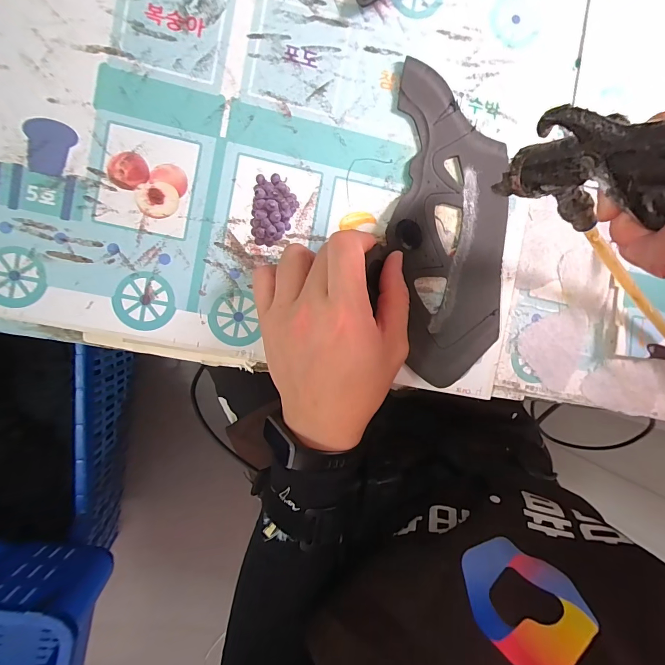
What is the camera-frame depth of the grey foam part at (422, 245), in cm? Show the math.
Edge pixels: (445, 81), (422, 379)
Actual size parallel to the image plane ≈ 22.2 cm
Size in the image = √((445 - 422)² + (379 - 81)²) = 299 px
Focal length ≈ 360 px
Depth = focal length × actual size / size in the image = 360 × 22.2 / 299 = 26.7 cm
